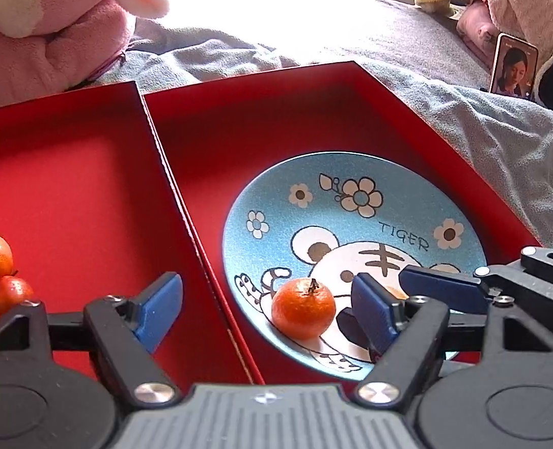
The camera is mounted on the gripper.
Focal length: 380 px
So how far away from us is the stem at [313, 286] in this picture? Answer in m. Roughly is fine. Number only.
0.23
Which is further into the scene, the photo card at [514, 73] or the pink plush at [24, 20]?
photo card
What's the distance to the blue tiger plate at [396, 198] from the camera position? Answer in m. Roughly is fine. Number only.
0.33
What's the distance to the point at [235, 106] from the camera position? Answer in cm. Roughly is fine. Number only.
36
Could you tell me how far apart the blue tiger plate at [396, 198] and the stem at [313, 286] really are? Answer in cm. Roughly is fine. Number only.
14
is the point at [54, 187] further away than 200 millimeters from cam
Yes
